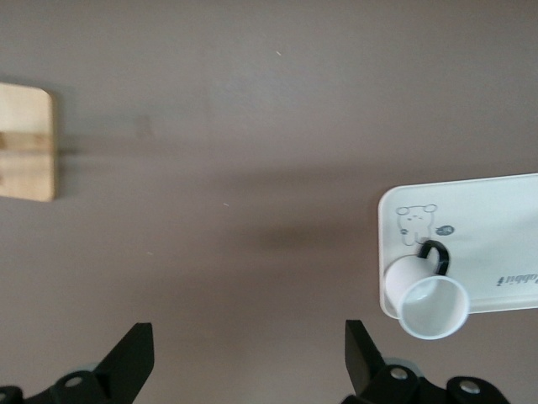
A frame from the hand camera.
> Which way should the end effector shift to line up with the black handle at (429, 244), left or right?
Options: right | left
right
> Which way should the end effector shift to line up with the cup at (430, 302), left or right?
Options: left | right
right
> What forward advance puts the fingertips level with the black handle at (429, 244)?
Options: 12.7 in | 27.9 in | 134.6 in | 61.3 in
12.7 in
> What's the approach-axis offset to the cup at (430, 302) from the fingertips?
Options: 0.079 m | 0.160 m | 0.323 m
0.323 m
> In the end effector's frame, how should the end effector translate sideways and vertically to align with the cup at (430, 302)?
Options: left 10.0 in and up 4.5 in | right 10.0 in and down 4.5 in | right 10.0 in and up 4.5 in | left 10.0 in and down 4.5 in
right 10.0 in and down 4.5 in
